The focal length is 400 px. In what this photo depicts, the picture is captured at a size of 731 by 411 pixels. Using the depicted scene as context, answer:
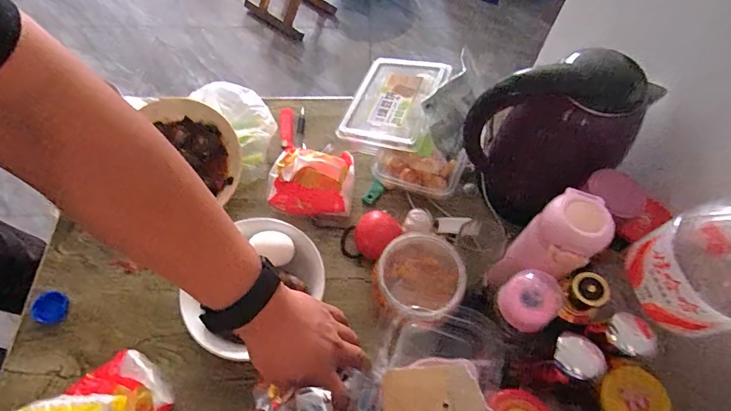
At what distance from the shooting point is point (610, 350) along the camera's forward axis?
14.76 inches

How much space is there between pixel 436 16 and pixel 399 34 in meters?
0.148

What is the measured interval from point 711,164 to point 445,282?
1.529 feet

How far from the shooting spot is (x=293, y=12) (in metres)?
1.523

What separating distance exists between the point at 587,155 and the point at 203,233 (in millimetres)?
432

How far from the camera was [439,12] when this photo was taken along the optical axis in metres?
1.506

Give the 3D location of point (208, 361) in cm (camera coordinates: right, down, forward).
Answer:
(-19.8, 19.7, 51.0)

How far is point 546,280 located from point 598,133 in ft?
0.623

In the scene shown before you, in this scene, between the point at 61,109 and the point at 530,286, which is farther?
the point at 530,286

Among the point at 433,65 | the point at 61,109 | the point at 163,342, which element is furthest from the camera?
the point at 433,65

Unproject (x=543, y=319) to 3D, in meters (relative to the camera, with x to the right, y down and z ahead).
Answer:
(0.172, 0.110, 0.389)

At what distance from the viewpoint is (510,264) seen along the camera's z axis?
1.433 feet

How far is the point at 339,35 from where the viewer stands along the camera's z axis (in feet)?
4.994

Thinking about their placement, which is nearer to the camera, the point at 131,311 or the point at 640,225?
the point at 640,225

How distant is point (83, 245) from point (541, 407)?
0.622m

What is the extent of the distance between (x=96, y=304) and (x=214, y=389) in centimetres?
20.1

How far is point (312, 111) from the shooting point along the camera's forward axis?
0.681 meters

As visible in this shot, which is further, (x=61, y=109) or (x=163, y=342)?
(x=163, y=342)

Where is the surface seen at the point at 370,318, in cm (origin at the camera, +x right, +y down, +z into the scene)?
(0.6, 15.1, 54.1)

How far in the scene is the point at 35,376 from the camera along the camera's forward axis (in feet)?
1.631

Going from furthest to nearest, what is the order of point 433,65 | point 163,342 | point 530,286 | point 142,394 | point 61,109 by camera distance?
1. point 433,65
2. point 163,342
3. point 142,394
4. point 530,286
5. point 61,109

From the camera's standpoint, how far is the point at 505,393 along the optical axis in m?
0.408

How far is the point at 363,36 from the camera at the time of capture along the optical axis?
1527 millimetres
